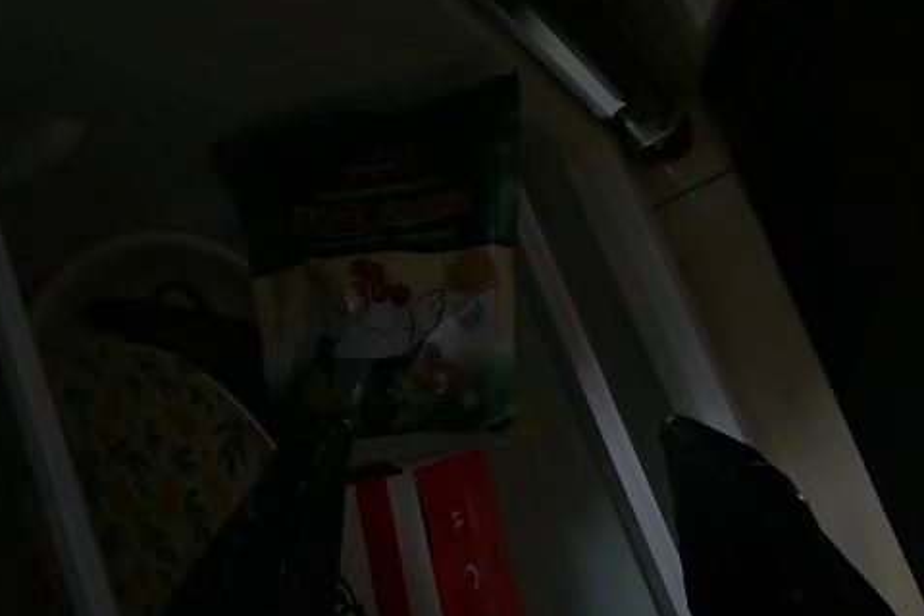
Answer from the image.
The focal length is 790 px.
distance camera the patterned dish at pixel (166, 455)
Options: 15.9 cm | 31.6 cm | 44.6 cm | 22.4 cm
31.6 cm
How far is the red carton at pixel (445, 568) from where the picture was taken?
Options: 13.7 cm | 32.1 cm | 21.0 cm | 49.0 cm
32.1 cm
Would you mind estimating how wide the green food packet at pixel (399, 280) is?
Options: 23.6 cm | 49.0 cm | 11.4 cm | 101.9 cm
11.4 cm
